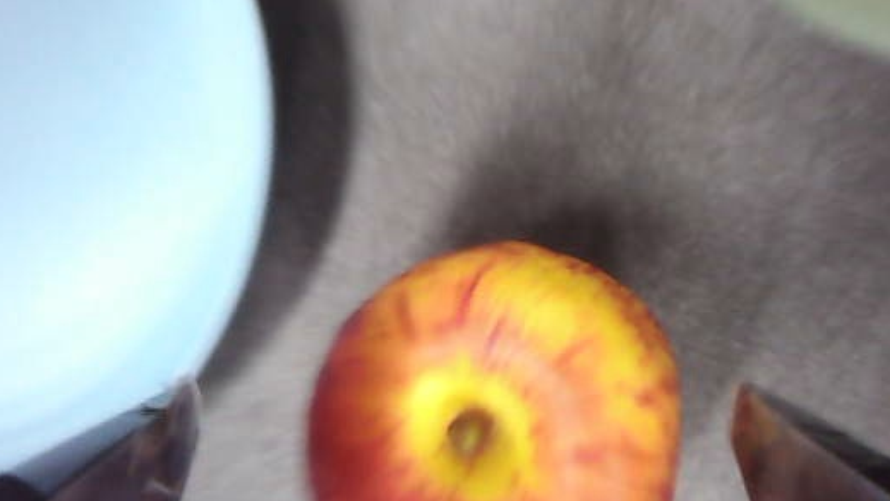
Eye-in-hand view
### can u tell if the blue plate at (54,155) is left or right of gripper
(A) right (B) left
B

### what sideways move puts the gripper in line with the apple at (494,434)?
Right: 0.4 centimetres.

### would 14 centimetres of forward travel leave the gripper short of the blue plate at (54,155)
(A) Yes (B) No
B

